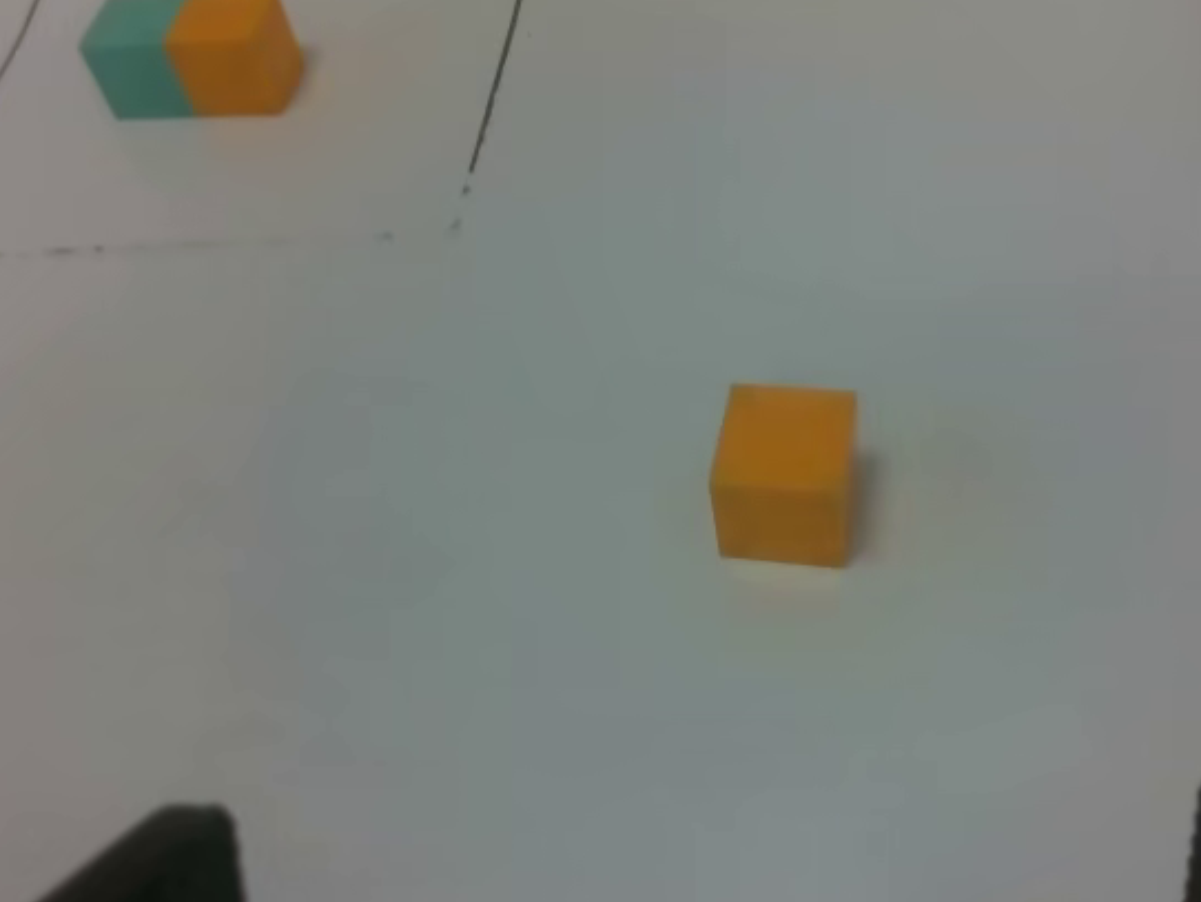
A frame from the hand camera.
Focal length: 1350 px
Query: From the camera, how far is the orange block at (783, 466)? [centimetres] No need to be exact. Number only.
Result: 40
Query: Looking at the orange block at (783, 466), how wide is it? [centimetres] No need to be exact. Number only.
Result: 4
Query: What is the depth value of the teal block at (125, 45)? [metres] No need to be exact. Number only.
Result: 0.57
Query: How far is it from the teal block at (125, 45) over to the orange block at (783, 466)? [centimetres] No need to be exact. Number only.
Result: 36
